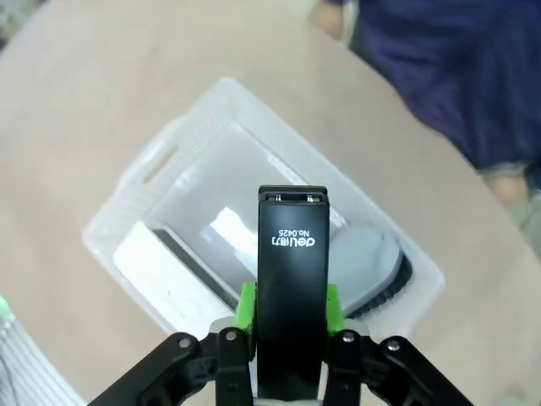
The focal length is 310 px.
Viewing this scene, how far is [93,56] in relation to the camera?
35.8 cm

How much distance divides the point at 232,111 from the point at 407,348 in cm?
28.3

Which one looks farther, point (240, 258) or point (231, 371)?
point (240, 258)

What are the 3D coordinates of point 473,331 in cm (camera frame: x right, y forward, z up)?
(26.8, 31.9, -16.2)

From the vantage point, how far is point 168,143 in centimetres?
27.2

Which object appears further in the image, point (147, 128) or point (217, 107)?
point (147, 128)

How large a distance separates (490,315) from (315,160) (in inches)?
12.63

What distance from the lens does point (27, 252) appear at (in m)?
0.325

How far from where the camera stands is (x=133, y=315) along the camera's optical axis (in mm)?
320

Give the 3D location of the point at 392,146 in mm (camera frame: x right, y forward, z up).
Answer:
(147, 346, 76)

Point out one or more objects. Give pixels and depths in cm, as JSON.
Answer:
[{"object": "black stapler", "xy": [292, 279], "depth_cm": 10.8}]

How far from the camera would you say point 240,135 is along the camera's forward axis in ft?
1.120

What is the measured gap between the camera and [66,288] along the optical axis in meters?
0.321

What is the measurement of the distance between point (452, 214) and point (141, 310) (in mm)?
395

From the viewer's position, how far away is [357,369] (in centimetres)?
8.6

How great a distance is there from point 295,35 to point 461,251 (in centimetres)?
35.5

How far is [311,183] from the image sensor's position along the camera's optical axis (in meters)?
0.324

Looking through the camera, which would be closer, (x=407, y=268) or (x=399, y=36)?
(x=407, y=268)
